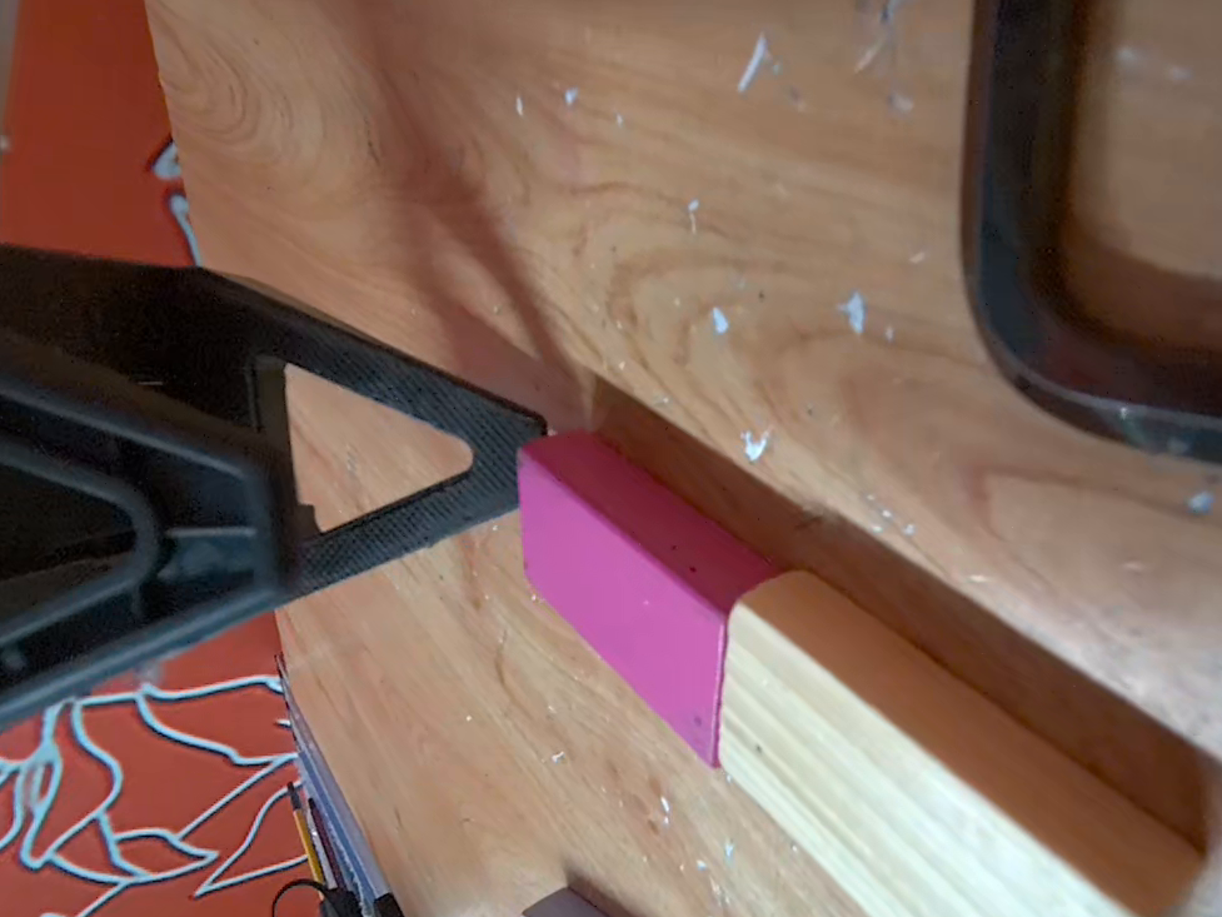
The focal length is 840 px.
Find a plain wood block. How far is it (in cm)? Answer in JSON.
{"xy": [1016, 875], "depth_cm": 8.6}
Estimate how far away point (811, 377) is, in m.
0.113
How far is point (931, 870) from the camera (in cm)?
9.6
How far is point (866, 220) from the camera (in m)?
0.100
